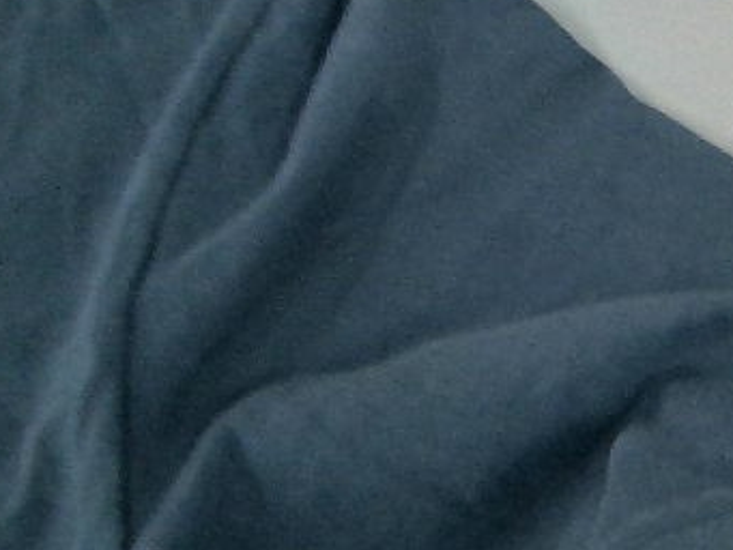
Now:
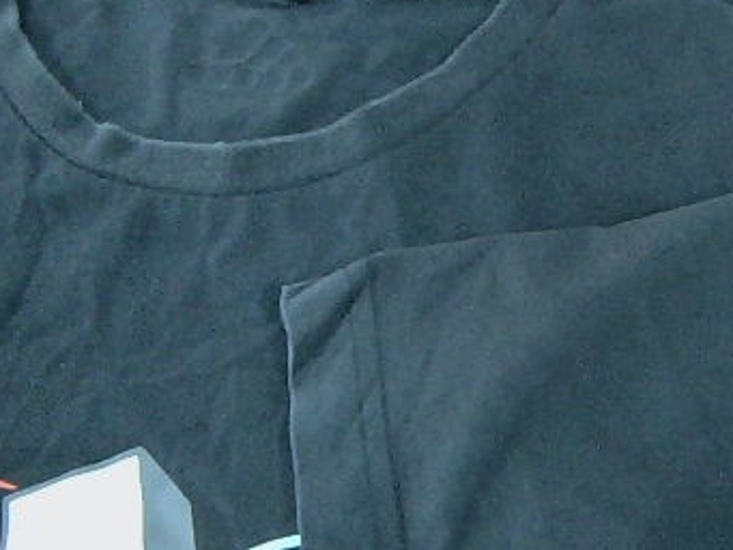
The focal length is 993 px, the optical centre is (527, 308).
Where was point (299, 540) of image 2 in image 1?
out of view
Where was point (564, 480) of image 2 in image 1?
out of view
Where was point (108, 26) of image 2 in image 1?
out of view
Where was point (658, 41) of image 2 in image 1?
out of view
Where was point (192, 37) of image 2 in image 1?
out of view
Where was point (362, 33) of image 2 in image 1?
out of view
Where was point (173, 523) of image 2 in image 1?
out of view
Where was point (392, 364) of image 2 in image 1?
out of view
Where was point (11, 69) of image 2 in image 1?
out of view
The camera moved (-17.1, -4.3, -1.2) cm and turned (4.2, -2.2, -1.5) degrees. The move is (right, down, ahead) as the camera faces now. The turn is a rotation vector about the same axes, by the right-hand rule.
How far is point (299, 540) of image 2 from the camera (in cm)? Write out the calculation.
Same point in image 1: out of view, so can't triangulate
Depth by eye ≈ 22.6 cm
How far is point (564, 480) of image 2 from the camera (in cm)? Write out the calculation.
Same point in image 1: out of view, so can't triangulate
Depth by eye ≈ 22.6 cm
